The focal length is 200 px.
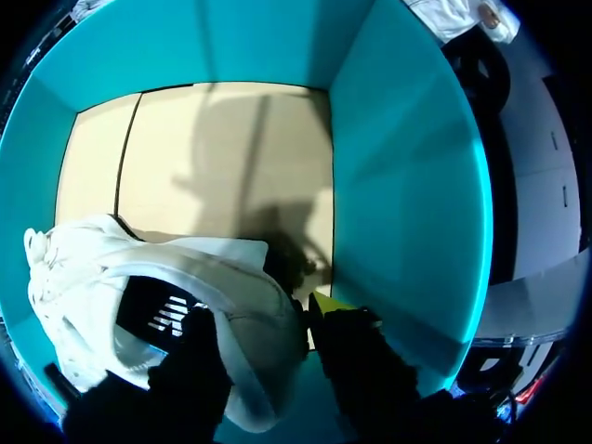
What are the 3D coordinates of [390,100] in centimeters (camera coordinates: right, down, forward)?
(5.3, -6.7, 8.5)

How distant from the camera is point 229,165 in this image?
157mm

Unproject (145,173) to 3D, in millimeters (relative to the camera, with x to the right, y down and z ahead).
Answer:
(-140, -46, 140)

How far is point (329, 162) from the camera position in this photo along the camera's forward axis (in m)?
0.175

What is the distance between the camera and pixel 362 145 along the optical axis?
0.399 feet

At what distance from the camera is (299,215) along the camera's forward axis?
16.7 centimetres

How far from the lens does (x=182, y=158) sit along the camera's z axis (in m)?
0.149

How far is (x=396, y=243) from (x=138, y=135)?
239mm

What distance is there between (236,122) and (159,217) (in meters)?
0.111

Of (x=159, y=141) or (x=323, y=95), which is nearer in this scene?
(x=159, y=141)

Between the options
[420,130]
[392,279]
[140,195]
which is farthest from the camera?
[140,195]

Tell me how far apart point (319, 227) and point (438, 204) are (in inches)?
4.50

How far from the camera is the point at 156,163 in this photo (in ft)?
0.469

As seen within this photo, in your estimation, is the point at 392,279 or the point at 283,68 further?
the point at 283,68

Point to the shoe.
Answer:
(93,268)

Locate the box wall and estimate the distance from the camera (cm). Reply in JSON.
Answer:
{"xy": [399, 185], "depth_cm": 8.7}

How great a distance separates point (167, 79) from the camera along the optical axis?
131mm

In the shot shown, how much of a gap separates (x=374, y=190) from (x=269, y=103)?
133mm

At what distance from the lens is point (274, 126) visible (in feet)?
0.545
